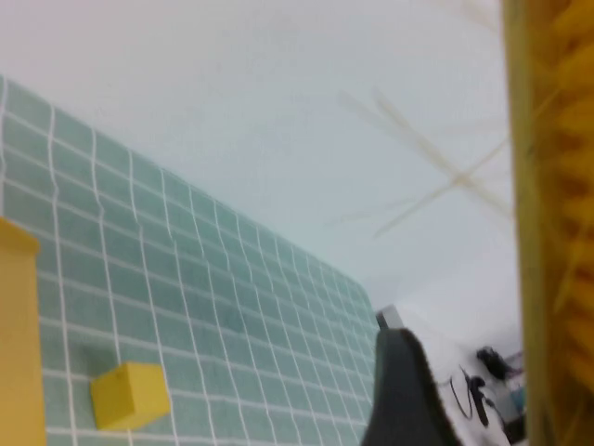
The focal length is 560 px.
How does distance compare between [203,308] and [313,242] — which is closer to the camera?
[203,308]

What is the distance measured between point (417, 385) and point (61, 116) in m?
0.55

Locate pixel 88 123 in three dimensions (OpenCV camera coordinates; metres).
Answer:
(-0.216, -0.114, 0.593)

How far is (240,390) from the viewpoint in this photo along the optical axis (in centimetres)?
57.6

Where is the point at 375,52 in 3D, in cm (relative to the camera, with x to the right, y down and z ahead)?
(9.1, -20.1, 63.2)

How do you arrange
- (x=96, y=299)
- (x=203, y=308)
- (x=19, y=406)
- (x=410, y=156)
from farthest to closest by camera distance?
(x=410, y=156)
(x=203, y=308)
(x=96, y=299)
(x=19, y=406)

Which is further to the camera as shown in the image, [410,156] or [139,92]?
[410,156]

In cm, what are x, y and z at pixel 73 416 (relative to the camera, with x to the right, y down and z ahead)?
(-15.0, 12.7, 38.6)

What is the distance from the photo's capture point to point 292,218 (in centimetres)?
80.5

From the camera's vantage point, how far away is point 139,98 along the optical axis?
60.3 cm

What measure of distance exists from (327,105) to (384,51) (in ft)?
0.29

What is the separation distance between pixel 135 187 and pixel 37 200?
14.7 cm

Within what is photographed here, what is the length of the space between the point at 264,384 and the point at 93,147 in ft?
1.03

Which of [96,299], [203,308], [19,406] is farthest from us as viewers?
[203,308]

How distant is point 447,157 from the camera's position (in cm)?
79.0

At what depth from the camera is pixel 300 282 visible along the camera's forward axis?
2.839ft

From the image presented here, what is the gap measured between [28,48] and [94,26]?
0.07 metres

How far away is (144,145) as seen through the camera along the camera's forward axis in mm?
644

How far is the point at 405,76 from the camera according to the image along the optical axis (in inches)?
26.27

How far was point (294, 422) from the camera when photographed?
2.086 ft

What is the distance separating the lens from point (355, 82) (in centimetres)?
65.5

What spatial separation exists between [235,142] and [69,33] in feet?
0.70

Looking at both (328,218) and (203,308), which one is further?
(328,218)
